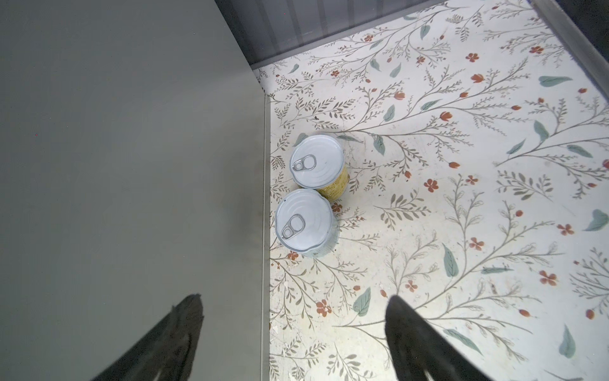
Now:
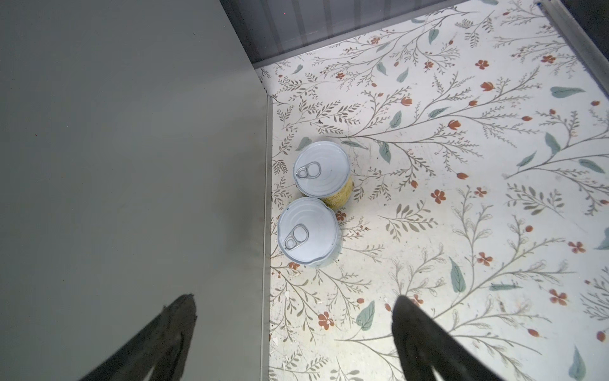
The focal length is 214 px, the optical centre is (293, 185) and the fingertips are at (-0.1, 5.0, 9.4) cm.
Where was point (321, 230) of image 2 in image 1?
[317, 219]
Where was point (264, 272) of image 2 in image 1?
[263, 264]
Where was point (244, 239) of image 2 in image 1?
[244, 233]
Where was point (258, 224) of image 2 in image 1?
[257, 218]
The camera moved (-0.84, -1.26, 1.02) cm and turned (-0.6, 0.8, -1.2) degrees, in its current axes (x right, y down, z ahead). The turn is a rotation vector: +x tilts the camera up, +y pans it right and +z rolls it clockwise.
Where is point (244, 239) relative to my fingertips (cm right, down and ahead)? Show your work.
Same point in image 1: (244, 233)
Lens distortion: small
With the camera's turn undone = (244, 233) rotated by (0.6, -0.8, 1.2) degrees = (240, 230)
Parallax in y = 230 - 239 = -9 px, too small to triangulate
Depth by eye ≈ 26.0 cm
Right of the camera ≈ -5.9 cm
Down from the camera ≈ 6.1 cm
From the fingertips = (right, down, depth) - fingertips = (-5.9, 6.1, 26.0) - (-0.1, 5.0, 9.4) = (-5.8, 1.1, 16.6) cm
If I closed now, would that point be between the fingertips? no
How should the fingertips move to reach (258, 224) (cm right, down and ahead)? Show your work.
Same point in image 1: (257, 218)
Lens distortion: small
With the camera's turn undone = (257, 218) rotated by (0.6, -0.8, 1.2) degrees = (253, 215)
Parallax in y = 215 - 224 = -9 px, too small to triangulate
Depth by eye ≈ 30.0 cm
Right of the camera ≈ -5.0 cm
Down from the camera ≈ 5.1 cm
From the fingertips = (right, down, depth) - fingertips = (-5.0, 5.1, 30.0) - (-0.1, 5.0, 9.4) = (-4.9, 0.1, 20.6) cm
If I closed now, would that point be between the fingertips? no
